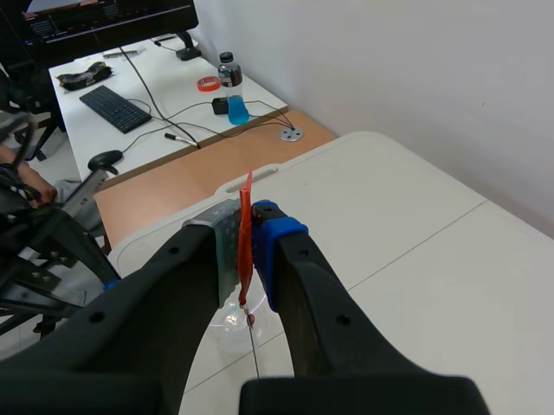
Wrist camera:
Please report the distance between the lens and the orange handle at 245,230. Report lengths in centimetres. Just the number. 11.8
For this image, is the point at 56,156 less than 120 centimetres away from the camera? No.
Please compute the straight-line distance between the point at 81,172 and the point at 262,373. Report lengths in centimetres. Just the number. 91.5
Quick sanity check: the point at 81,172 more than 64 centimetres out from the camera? Yes.
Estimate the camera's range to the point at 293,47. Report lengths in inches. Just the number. 40.2
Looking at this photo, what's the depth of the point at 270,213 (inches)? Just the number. 4.6
